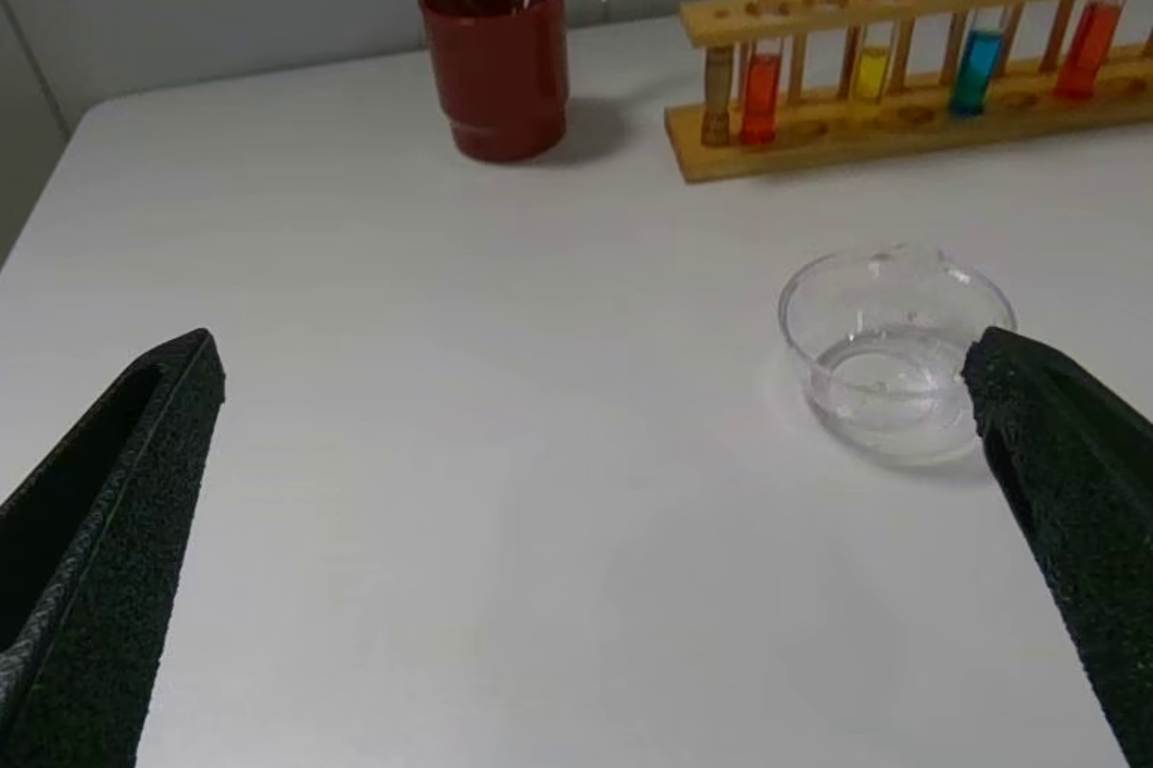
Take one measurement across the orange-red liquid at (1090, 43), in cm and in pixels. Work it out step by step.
Real size ≈ 5.1 cm
Edges: (1069, 99), (1106, 2)
Size in the image = √((1106 - 1069)² + (99 - 2)²) = 104 px
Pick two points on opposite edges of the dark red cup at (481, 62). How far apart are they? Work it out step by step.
Real size ≈ 7.3 cm
Edges: (433, 65), (565, 59)
Size in the image = √((565 - 433)² + (65 - 59)²) = 132 px
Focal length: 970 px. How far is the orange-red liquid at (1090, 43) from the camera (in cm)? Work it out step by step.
Distance = focal length × real size / size in the image = 970 × 5.1 / 104 = 47.6 cm
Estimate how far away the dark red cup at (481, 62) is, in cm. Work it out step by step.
Distance = focal length × real size / size in the image = 970 × 7.3 / 132 = 53.6 cm
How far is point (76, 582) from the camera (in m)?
0.082
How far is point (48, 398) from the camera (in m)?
0.454
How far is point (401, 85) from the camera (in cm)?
63.7
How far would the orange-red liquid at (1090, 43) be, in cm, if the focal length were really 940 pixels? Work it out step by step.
Distance = focal length × real size / size in the image = 940 × 5.1 / 104 = 46.1 cm
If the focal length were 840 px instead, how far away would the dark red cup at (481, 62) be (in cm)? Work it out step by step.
Distance = focal length × real size / size in the image = 840 × 7.3 / 132 = 46.5 cm
